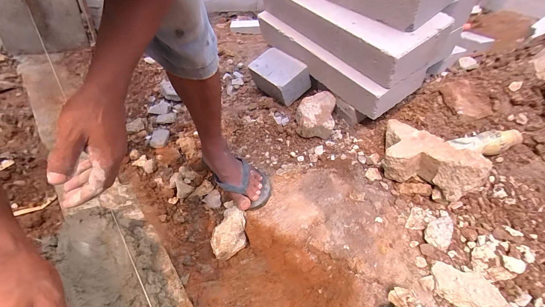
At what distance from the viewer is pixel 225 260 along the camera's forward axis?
2.021 ft

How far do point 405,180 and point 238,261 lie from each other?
482 mm

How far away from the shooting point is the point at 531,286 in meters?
0.490

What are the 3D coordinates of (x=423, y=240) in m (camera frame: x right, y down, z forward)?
(0.337, 0.193, 0.558)

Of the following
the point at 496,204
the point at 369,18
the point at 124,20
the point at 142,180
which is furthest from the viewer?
the point at 142,180

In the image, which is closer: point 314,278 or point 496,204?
point 314,278

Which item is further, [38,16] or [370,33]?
[38,16]

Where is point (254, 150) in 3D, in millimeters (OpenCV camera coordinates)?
(-58, -11, 802)

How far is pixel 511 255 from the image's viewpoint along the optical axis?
51.3 centimetres

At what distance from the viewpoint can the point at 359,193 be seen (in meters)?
0.634

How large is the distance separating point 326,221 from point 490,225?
1.226ft

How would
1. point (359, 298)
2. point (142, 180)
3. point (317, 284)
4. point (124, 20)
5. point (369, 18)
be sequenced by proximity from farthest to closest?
point (142, 180) > point (369, 18) > point (317, 284) > point (359, 298) > point (124, 20)

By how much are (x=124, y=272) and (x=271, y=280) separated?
12.58 inches

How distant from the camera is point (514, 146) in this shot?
64.7 cm

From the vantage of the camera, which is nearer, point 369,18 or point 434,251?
point 434,251

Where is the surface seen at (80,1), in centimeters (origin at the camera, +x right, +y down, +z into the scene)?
(-90.4, -71.4, 118.0)

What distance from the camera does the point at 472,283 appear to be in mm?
486

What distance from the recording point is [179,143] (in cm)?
84.1

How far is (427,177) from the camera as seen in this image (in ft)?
2.038

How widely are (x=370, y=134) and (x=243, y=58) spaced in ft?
2.487

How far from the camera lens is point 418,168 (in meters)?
0.633

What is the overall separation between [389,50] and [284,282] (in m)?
0.608

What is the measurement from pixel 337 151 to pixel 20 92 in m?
1.252
